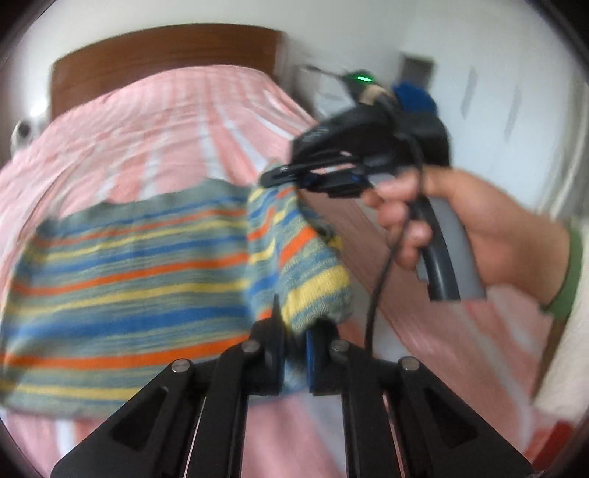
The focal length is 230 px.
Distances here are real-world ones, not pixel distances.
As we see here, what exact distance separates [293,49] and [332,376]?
202.7cm

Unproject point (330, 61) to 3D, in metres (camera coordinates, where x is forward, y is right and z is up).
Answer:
(1.478, 0.330, 1.566)

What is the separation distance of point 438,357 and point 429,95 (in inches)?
79.06

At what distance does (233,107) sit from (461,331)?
1.007 meters

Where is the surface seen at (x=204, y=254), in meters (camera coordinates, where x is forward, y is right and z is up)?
(0.197, -0.081, -0.010)

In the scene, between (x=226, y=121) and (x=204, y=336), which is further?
(x=226, y=121)

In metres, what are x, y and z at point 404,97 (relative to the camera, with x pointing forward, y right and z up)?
(1.303, 0.845, 1.102)

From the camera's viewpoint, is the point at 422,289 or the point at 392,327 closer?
the point at 392,327

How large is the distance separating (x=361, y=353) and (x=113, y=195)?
349 millimetres

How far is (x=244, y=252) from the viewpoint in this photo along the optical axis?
0.202m

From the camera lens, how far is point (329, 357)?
75mm

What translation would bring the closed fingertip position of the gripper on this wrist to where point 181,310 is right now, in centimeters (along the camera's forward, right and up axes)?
(2.0, -8.3, -1.5)

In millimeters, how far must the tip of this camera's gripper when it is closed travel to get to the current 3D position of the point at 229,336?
53

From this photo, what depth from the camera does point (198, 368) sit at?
0.067 m

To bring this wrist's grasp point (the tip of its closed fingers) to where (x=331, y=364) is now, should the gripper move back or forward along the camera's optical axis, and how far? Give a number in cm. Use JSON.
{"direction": "back", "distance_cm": 5.8}

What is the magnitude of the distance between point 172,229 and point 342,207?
21.3cm

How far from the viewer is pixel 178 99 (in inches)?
34.31

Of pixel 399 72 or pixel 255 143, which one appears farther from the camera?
pixel 399 72

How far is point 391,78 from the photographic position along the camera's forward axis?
162.1 cm

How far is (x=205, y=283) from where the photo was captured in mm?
173

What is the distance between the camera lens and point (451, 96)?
1.260 m

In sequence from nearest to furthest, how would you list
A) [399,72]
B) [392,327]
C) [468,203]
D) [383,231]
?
1. [468,203]
2. [392,327]
3. [383,231]
4. [399,72]

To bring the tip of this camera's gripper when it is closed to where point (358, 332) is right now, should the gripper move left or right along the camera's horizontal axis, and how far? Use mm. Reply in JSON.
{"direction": "right", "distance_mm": 51}

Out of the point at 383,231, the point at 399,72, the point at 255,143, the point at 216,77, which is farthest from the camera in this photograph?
the point at 399,72

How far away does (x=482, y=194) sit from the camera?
106 mm

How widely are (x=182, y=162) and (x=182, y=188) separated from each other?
0.102m

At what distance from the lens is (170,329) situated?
13.7 centimetres
